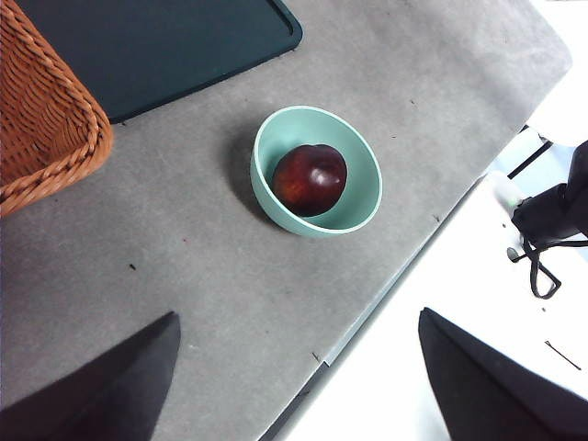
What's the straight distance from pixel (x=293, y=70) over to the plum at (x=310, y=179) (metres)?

about 0.175 m

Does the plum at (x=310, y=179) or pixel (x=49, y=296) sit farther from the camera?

the plum at (x=310, y=179)

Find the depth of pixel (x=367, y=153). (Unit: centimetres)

about 38.1 cm

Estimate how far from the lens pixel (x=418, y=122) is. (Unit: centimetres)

about 52.0 cm

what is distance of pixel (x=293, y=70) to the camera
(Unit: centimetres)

about 45.7 cm

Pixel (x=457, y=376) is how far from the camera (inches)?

about 3.8 in

